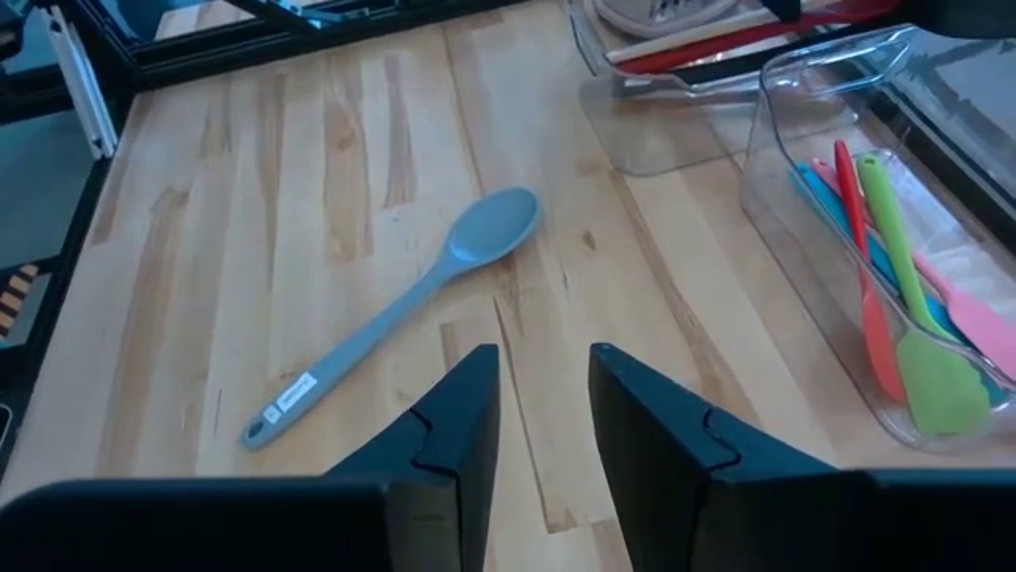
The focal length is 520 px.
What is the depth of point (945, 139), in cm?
40.0
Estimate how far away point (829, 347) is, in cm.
33.7
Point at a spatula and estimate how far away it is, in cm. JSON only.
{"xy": [946, 394], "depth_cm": 30.0}
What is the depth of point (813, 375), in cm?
32.8
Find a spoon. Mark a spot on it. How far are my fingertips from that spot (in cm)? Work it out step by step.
Where the fingertips would meet: at (554, 370), depth ≈ 10.9 cm
Spoon: at (496, 223), depth ≈ 41.4 cm
Forward = object depth - fingertip depth = 41.4 - 10.9 = 30.5 cm
Right of the fingertips ≈ -1.7 cm
Down from the fingertips ≈ -6.5 cm
Distance = √(forward² + right² + down²) = √(30.5² + (-1.7)² + (-6.5)²) = 31.2 cm
